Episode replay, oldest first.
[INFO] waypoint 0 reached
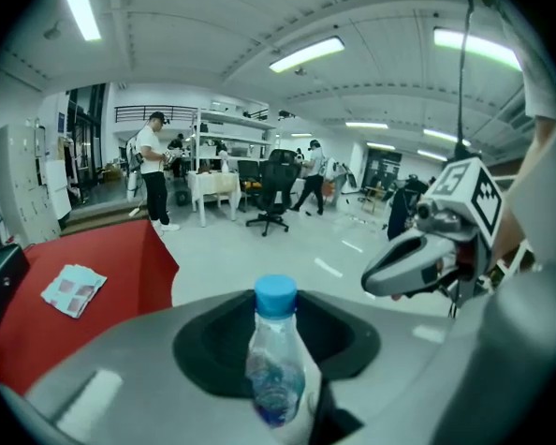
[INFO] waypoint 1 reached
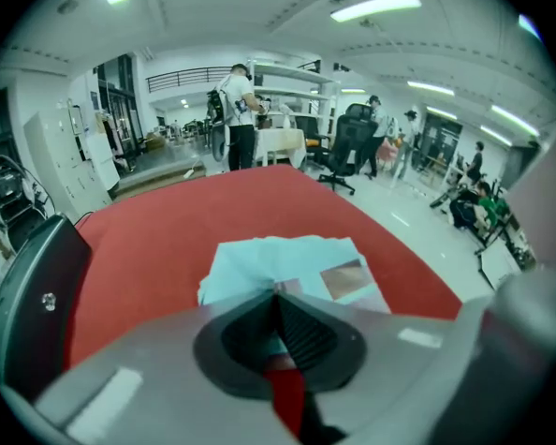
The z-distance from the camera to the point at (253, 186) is 0.25 metres.
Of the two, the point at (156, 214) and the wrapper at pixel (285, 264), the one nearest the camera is the wrapper at pixel (285, 264).
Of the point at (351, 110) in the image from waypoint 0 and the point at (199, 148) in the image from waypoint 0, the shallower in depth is the point at (199, 148) in the image from waypoint 0.
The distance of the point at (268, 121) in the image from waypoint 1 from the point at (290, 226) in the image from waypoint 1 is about 2.10 metres.
